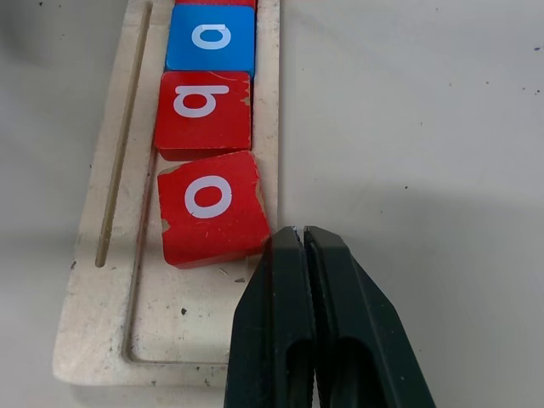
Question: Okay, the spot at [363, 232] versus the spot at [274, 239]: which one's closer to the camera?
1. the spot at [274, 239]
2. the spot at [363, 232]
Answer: 1.

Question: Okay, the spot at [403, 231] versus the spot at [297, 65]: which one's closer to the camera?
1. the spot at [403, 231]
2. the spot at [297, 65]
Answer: 1.

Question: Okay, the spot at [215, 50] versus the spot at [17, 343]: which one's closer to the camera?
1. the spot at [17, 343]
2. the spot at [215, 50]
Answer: 1.

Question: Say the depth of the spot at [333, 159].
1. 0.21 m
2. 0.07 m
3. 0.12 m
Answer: 3.

